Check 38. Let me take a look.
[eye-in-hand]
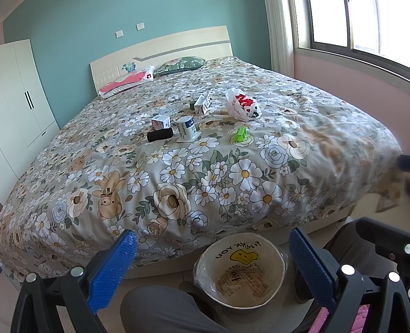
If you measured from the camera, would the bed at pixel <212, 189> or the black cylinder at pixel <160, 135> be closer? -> bed
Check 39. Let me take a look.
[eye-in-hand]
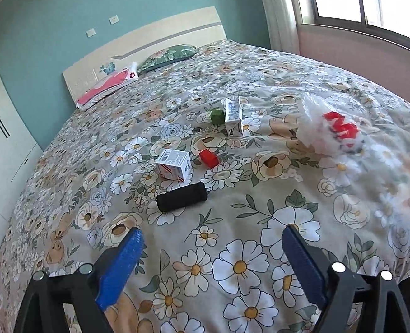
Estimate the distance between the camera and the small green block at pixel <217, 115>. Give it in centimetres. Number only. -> 48.1
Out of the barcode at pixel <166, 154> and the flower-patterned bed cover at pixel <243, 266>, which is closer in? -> flower-patterned bed cover
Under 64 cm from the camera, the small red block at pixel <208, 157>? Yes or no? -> Yes
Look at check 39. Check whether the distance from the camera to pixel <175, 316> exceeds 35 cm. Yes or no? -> No
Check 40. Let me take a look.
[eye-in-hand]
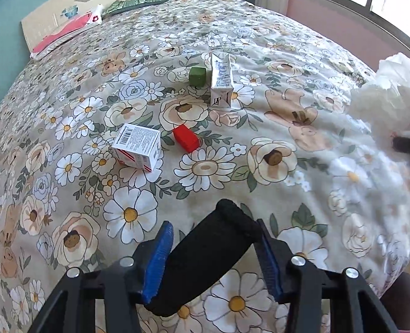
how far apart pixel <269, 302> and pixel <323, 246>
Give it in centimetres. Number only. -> 9.2
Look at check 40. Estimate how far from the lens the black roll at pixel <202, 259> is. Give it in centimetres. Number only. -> 10.1
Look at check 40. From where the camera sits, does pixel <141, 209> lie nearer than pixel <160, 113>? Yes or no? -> Yes
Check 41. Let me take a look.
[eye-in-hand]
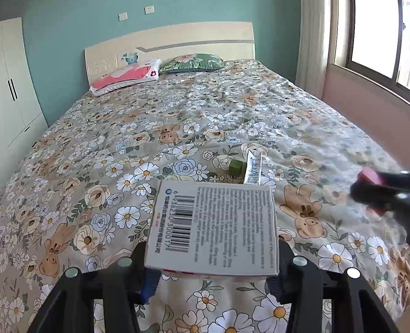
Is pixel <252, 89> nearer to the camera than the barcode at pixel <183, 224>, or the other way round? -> barcode at pixel <183, 224>
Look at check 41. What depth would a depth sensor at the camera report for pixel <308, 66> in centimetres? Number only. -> 156.4
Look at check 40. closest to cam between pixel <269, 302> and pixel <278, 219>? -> pixel <269, 302>
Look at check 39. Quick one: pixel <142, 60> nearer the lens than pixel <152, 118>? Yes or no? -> No
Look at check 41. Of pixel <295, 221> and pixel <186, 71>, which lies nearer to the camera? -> pixel <295, 221>
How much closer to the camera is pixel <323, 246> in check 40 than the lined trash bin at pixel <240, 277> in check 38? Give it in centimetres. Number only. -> 50.7
